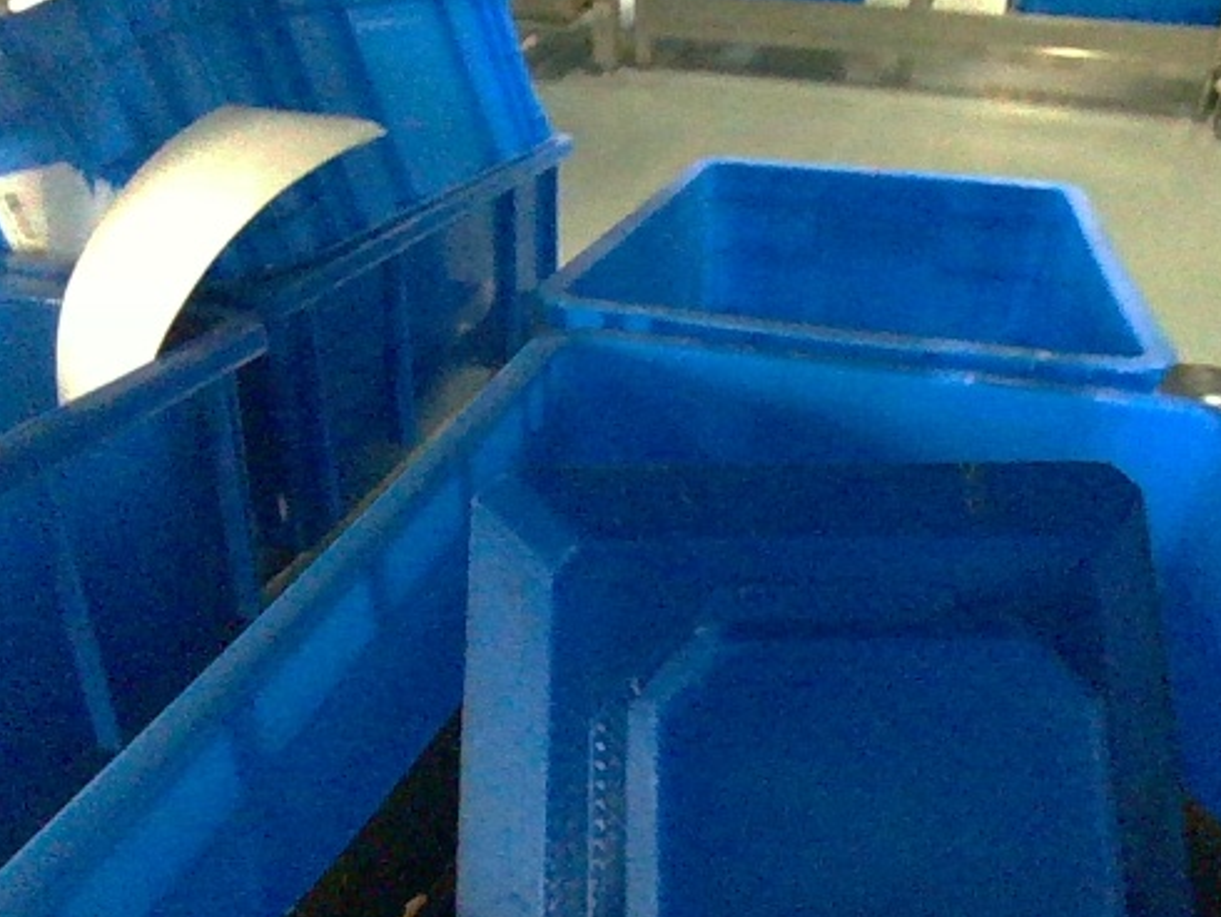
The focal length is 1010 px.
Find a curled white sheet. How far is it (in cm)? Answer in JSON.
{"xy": [178, 242], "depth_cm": 44.8}
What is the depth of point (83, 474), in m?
0.395
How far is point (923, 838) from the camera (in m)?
0.063
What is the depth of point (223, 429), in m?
0.474
